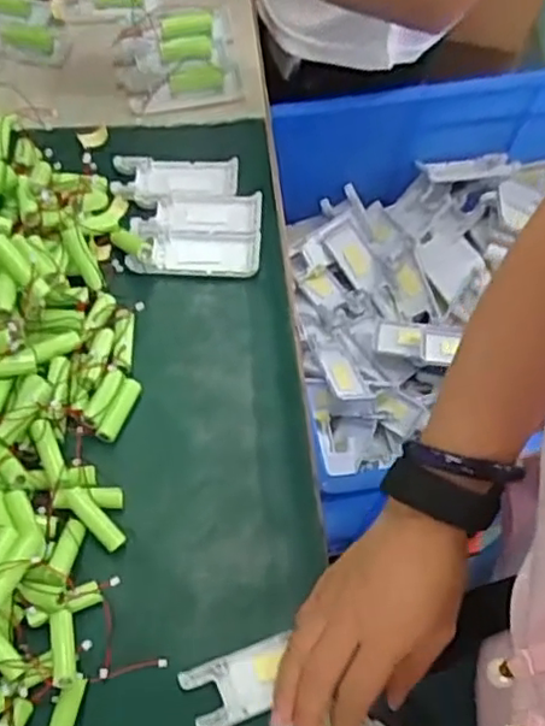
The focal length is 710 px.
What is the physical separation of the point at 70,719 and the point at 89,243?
0.378 m

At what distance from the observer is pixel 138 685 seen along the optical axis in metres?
0.410

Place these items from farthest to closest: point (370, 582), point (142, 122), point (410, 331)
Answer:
point (410, 331)
point (142, 122)
point (370, 582)

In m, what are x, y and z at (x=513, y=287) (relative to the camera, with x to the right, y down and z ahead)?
(0.124, -0.035, 0.402)

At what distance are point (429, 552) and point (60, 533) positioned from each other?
23.9 cm

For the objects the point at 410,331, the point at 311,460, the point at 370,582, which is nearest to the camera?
the point at 370,582

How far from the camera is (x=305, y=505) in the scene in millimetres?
489

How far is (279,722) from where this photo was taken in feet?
1.300

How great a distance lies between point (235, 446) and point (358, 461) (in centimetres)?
30.4

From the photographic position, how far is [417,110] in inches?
31.64

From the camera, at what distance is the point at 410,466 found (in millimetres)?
422

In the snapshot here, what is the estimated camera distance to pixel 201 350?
0.561 metres

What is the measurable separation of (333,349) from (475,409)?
38.3 cm

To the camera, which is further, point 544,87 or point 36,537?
point 544,87

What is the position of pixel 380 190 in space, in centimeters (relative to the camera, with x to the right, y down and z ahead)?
(11.7, -18.3, 87.8)

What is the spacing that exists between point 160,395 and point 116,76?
1.179ft

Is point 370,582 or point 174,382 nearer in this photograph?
point 370,582

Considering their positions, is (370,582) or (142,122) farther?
(142,122)

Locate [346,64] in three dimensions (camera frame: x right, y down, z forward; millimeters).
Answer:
(67, -278, 783)

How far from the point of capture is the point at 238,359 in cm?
54.3

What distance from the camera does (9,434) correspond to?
465 millimetres

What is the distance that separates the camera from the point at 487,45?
1640mm

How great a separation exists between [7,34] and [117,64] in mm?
115
